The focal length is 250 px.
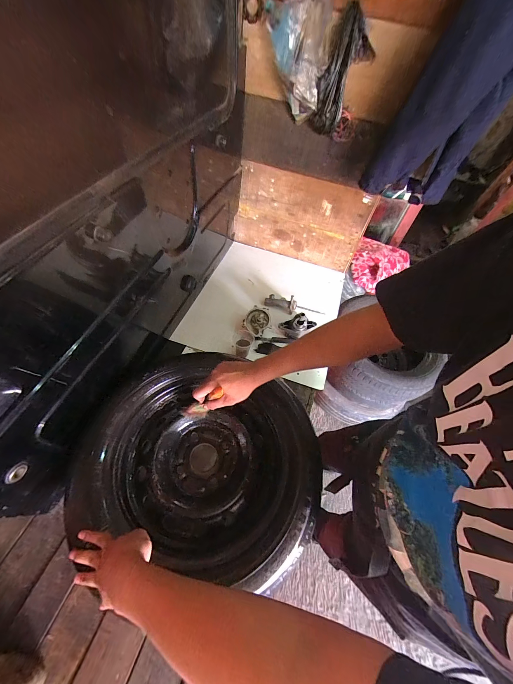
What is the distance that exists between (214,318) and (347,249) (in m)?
0.65

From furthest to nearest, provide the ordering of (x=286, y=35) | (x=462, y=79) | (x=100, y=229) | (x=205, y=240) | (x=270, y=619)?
(x=205, y=240), (x=286, y=35), (x=462, y=79), (x=100, y=229), (x=270, y=619)

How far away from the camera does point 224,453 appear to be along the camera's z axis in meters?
0.62

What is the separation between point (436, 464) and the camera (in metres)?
0.29

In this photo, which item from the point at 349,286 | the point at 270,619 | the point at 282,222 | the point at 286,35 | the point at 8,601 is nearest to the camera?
the point at 270,619

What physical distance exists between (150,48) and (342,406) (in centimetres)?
155.7

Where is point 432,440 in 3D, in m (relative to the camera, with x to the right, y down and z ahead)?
(0.191, 0.107, 0.277)

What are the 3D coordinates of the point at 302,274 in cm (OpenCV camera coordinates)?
(20.9, -31.2, 117.0)

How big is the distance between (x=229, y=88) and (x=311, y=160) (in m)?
0.34

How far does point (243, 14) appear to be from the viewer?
65.2 centimetres

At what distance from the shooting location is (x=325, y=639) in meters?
0.21

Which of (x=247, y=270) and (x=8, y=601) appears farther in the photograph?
(x=247, y=270)

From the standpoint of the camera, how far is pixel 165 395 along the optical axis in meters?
0.64

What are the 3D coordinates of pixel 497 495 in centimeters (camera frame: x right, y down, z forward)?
(19.5, 12.4, 20.6)

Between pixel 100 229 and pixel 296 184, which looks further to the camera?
pixel 296 184

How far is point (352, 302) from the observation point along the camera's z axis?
1.32 m

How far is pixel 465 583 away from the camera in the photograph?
7.61 inches

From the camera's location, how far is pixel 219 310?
3.308 feet

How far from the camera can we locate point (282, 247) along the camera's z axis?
3.912ft

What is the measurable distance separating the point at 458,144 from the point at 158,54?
3.014 feet

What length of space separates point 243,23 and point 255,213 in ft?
1.69

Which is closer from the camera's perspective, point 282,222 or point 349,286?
point 282,222

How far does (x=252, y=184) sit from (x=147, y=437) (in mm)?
971
